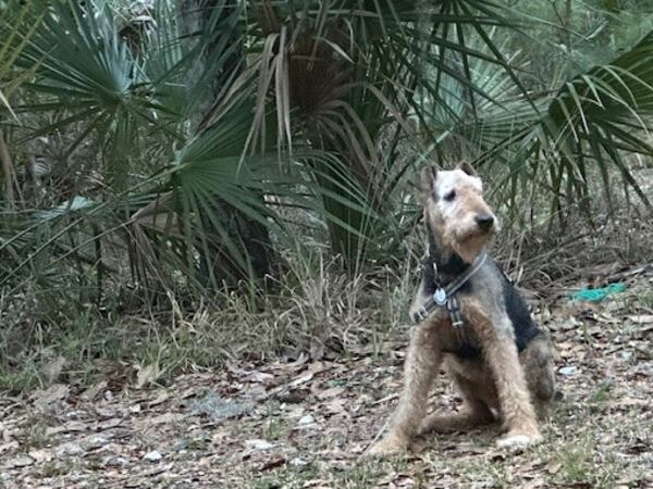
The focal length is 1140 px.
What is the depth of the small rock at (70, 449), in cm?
602.3
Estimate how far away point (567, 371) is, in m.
6.330
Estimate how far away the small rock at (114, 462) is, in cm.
573.0
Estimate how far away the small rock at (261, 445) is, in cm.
564.5
